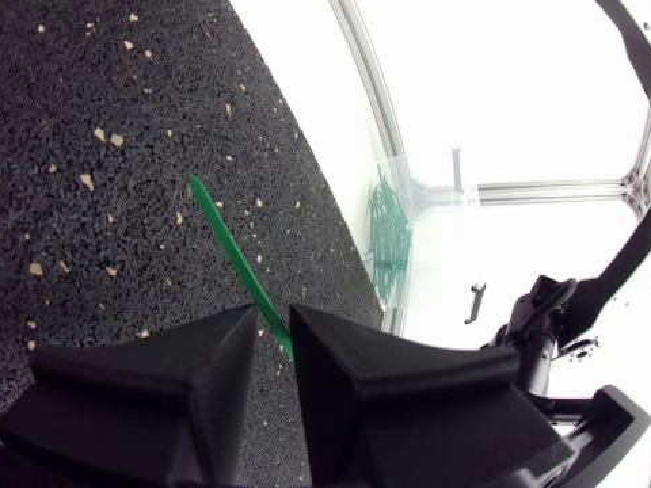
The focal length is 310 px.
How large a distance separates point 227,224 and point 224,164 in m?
0.034

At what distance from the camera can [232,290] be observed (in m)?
0.171

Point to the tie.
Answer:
(233, 255)

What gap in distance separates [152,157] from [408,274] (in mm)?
374

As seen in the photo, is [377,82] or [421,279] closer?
[421,279]

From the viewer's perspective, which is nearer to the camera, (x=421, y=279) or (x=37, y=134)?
(x=37, y=134)

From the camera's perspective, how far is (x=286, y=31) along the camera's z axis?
0.257m

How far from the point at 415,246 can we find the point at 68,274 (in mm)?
397

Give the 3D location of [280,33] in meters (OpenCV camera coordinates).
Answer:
(-0.036, -0.203, 0.244)

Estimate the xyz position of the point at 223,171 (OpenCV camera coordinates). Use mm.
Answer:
(-57, -41, 163)

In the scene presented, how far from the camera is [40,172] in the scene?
0.069 m

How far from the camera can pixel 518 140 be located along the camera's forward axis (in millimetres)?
593

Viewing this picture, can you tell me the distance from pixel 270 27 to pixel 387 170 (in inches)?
13.71

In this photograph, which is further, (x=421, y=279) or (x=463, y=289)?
(x=421, y=279)

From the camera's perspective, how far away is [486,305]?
1.980 ft

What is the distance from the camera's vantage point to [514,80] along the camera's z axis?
0.479 meters

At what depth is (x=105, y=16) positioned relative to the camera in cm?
8.1

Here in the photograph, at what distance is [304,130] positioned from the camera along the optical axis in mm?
280
